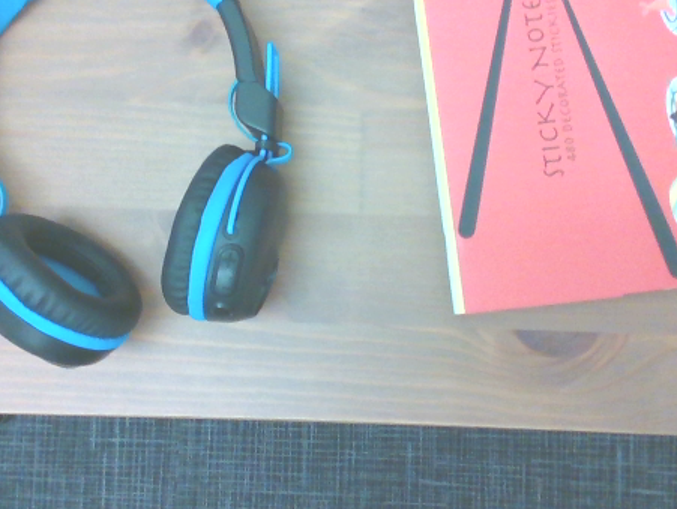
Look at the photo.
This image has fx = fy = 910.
Query: distance camera the spot at pixel <647, 470>
Result: 105.3 cm
Query: distance camera the headphone at <218, 240>
Result: 34.2 cm
Query: distance camera the spot at pixel <458, 135>
Result: 38.6 cm
Query: distance camera the spot at pixel <242, 198>
Result: 34.7 cm
Query: distance camera the spot at pixel <255, 83>
Result: 36.4 cm
Query: distance camera the spot at pixel <236, 9>
Result: 36.8 cm
Query: camera distance: the spot at pixel <355, 482> less than the spot at pixel <255, 355>?
Result: no
